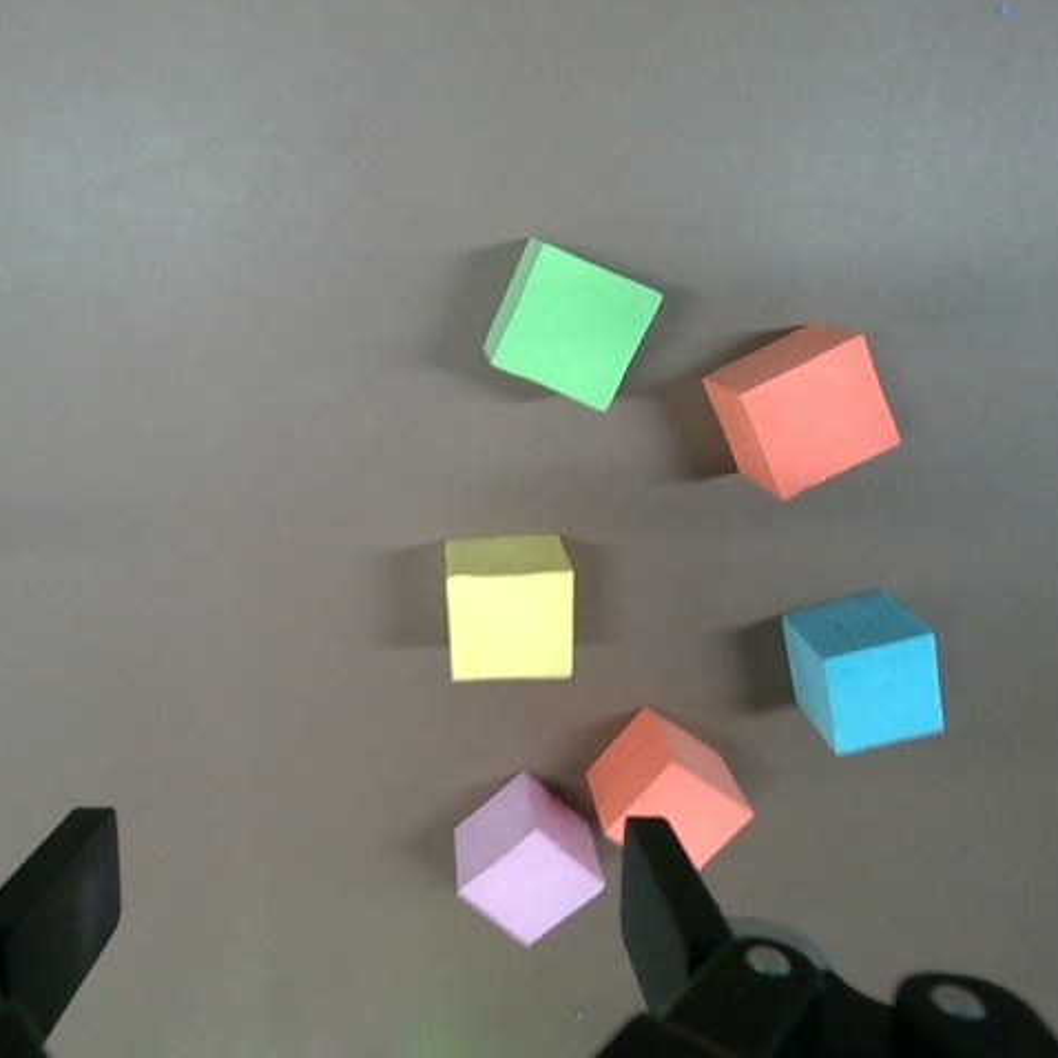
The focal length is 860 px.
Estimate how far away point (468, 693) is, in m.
0.527
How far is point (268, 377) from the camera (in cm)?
46.4
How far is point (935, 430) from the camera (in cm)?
47.3
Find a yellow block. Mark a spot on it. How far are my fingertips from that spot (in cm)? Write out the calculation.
Where the fingertips would meet: at (371, 860), depth: about 16.4 cm
Yellow block: at (507, 607), depth: about 44.2 cm
Ahead = object depth - fingertip depth = 44.2 - 16.4 = 27.8 cm
Right of the fingertips: about 5.3 cm
Down from the fingertips: about -2.6 cm
Straight-line distance = sqrt(ahead^2 + right^2 + down^2) = sqrt(27.8^2 + 5.3^2 + (-2.6)^2) = 28.4 cm
